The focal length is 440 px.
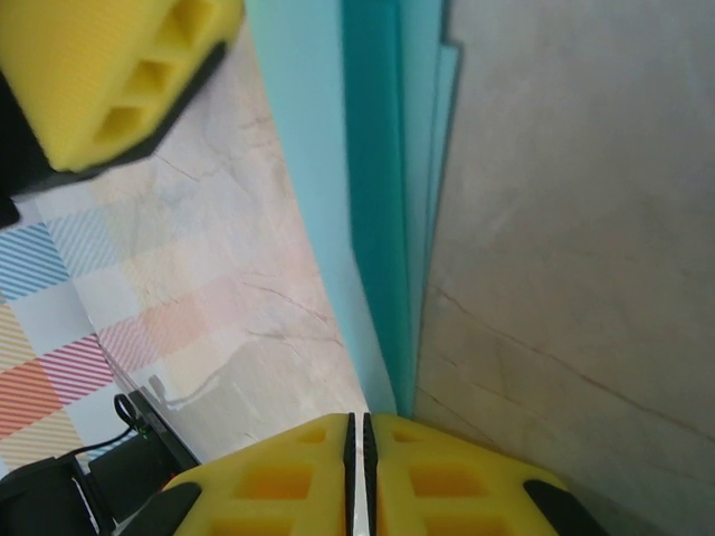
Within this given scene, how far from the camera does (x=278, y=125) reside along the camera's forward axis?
3.17 inches

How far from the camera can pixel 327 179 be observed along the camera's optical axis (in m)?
0.075

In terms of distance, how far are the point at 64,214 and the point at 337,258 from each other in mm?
389

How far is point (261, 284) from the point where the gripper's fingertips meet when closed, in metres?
0.049

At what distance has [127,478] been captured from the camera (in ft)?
1.260

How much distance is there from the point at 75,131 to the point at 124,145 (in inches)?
0.58

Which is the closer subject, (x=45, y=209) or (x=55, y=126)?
(x=55, y=126)

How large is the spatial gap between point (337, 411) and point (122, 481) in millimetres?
364

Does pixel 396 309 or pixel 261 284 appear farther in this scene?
pixel 261 284

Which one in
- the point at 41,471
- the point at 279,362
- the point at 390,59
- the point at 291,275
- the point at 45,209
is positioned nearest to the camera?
the point at 390,59

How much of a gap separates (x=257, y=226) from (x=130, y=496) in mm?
386

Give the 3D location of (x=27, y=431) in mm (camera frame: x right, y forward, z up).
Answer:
(-455, 609, -227)

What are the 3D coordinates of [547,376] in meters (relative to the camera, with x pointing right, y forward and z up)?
(0.027, 0.060, -0.015)

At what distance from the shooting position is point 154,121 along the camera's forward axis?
0.089 m

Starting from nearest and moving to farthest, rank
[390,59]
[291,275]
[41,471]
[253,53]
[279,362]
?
[390,59] < [253,53] < [291,275] < [279,362] < [41,471]

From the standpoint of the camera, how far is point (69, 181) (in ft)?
0.296

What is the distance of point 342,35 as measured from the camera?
0.061 meters

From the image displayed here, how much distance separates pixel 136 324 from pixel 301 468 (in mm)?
279

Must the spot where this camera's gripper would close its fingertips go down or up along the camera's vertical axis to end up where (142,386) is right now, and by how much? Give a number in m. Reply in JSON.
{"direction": "down", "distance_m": 0.081}

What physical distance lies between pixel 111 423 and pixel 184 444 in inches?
16.11

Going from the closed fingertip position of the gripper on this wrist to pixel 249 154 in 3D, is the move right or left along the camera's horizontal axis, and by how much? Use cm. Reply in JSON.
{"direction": "left", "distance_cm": 2.4}

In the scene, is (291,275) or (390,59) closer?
(390,59)

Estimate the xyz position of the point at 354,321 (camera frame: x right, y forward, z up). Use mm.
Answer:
(0, 85, -10)

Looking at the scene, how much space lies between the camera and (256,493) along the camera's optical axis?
0.223ft

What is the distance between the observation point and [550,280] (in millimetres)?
54

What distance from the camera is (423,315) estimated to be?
75 mm

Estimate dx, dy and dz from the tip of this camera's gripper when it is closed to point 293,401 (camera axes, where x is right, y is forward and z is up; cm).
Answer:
(-2.0, 4.4, -0.6)
